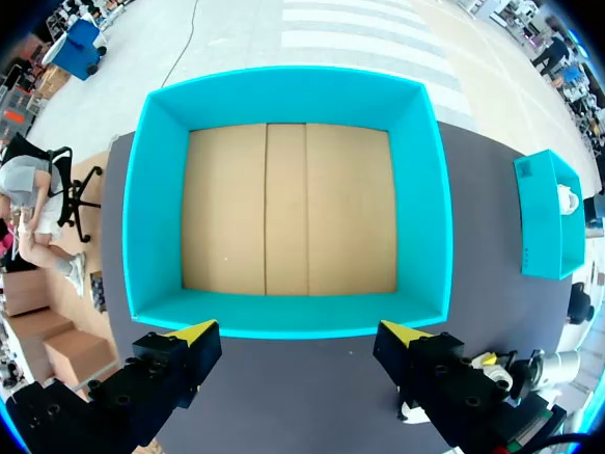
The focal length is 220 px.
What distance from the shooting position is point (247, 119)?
326 mm

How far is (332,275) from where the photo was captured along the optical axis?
33.0cm

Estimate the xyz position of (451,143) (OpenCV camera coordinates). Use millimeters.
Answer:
(310, -178, 356)

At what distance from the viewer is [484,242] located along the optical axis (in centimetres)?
34.5

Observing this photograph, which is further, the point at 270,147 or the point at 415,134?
the point at 270,147

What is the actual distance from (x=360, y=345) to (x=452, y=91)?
62.5cm

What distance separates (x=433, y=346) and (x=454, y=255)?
365 mm

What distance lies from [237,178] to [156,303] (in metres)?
0.226

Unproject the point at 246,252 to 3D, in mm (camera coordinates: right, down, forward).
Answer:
(-86, 39, 329)

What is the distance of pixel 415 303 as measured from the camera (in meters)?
0.254

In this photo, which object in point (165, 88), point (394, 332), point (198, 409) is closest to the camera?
point (394, 332)

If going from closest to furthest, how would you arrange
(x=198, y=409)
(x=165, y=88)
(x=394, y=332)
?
(x=394, y=332)
(x=165, y=88)
(x=198, y=409)

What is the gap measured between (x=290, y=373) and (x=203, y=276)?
223 mm

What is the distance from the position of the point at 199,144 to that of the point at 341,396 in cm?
53.0

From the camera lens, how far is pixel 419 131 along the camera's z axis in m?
0.243

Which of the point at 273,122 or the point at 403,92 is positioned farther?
the point at 273,122

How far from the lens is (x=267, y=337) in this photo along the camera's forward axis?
191 millimetres

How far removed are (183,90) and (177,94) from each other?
0.011 metres

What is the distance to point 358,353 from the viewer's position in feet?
1.072

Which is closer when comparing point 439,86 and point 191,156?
point 191,156

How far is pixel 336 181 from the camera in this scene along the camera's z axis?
339 mm

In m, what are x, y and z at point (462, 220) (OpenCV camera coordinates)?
(0.311, -0.018, 0.346)

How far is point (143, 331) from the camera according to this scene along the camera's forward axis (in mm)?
319
